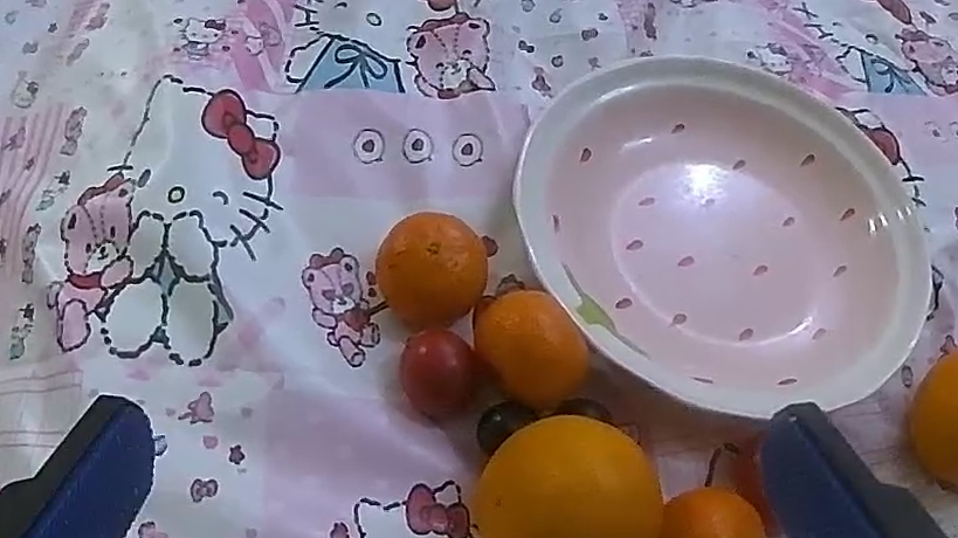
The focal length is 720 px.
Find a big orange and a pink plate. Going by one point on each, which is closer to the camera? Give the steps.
Big orange: at (434, 264), depth ≈ 26.6 cm
Pink plate: at (726, 238), depth ≈ 32.1 cm
Depths: 26.6 < 32.1
Closer: big orange
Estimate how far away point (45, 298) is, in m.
0.256
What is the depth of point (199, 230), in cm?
27.0
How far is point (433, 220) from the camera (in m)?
0.277
